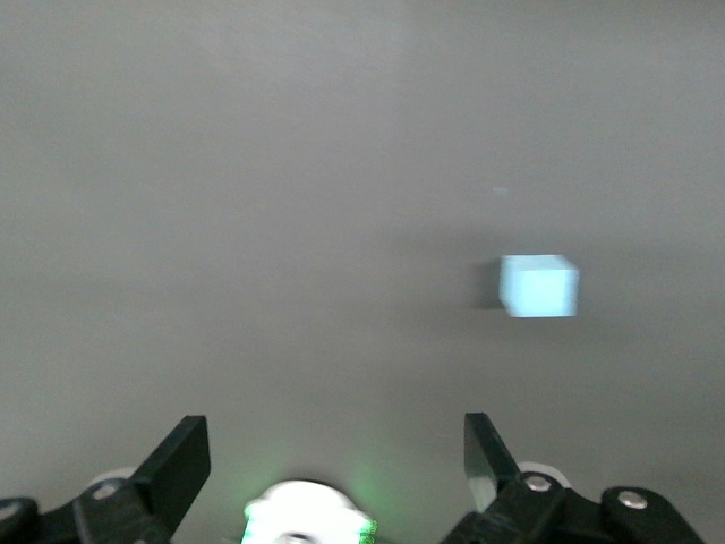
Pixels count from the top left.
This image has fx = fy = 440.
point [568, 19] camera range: 18.0 inches
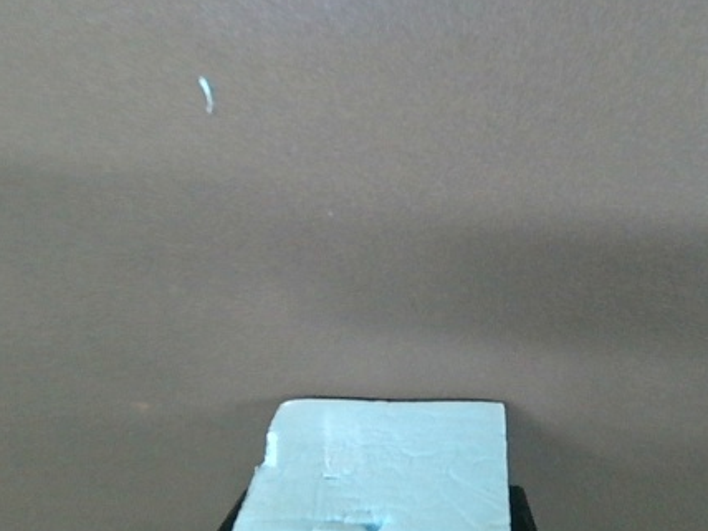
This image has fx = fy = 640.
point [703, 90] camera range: 5.7 inches
